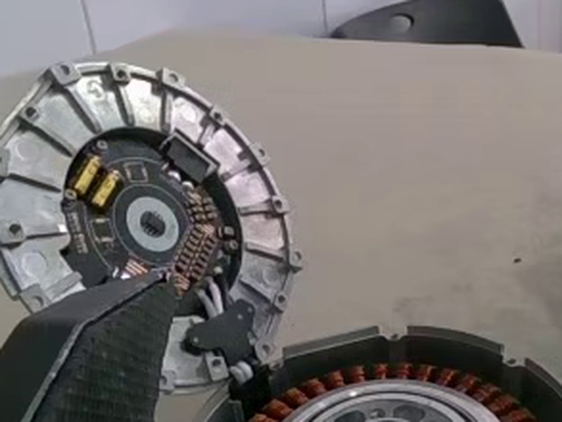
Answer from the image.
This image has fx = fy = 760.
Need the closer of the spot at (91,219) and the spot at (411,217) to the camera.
the spot at (91,219)
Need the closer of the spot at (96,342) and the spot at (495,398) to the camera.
the spot at (96,342)
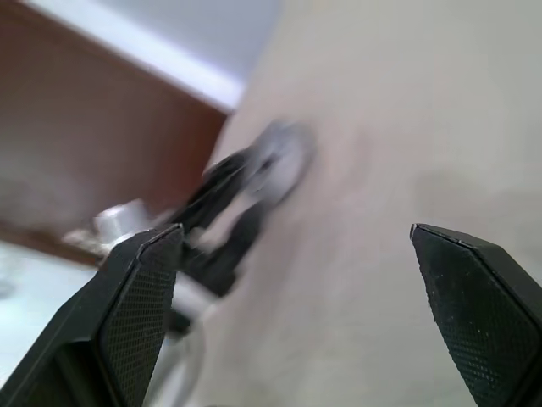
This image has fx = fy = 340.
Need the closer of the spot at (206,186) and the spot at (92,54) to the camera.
the spot at (206,186)
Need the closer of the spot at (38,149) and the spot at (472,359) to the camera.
the spot at (472,359)
